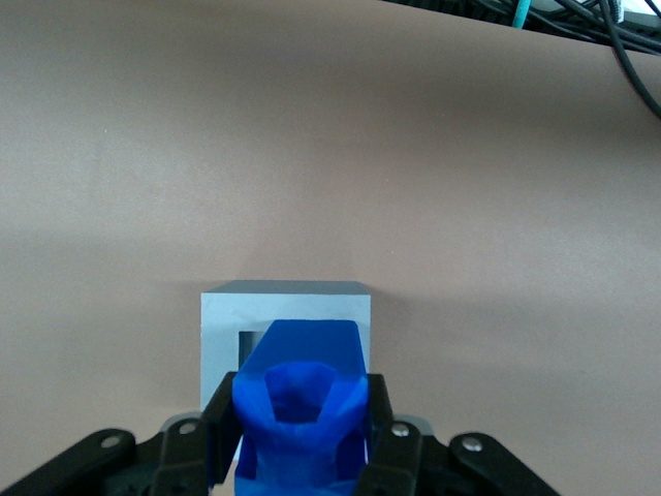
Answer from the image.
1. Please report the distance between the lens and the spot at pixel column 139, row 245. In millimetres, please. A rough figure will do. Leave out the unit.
286
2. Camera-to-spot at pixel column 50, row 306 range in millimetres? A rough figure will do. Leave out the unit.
284
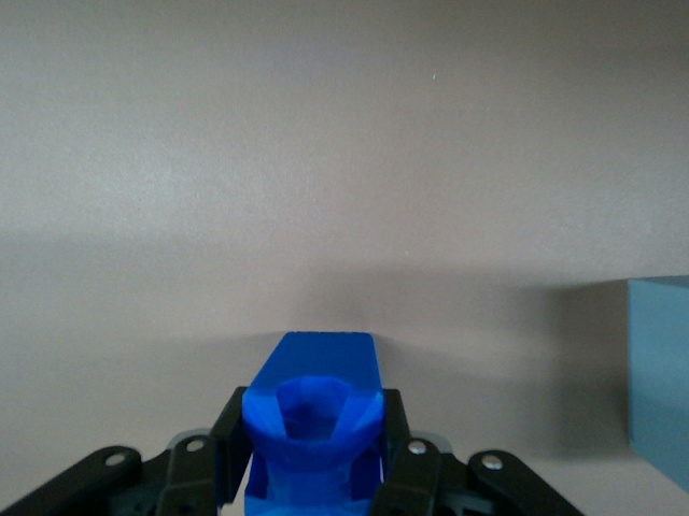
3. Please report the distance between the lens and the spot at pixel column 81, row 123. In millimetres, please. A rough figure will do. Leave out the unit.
214
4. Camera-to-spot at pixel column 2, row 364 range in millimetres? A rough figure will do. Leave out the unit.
220
